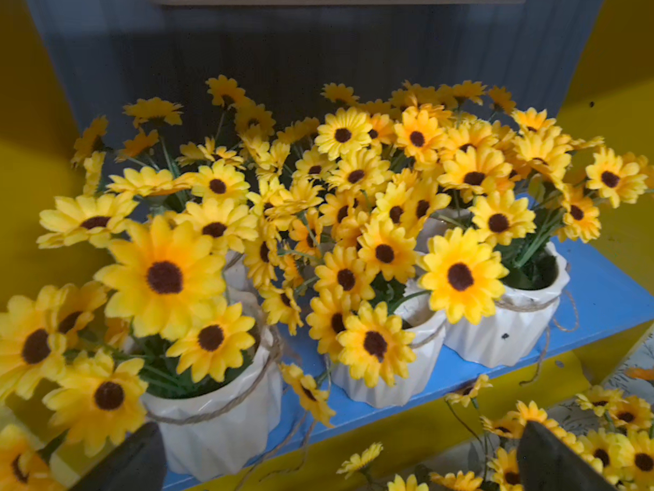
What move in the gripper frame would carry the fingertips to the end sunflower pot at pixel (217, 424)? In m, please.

0.066 to the left; 0.086 down; 0.069 forward

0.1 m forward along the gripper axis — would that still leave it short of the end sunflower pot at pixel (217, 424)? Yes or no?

no

